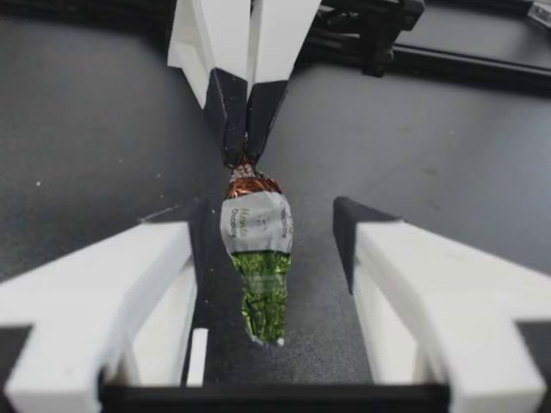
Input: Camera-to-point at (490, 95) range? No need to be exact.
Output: about 0.59 metres
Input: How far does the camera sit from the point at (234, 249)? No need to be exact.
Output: about 0.14 metres
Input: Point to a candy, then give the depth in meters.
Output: (256, 249), 0.14 metres
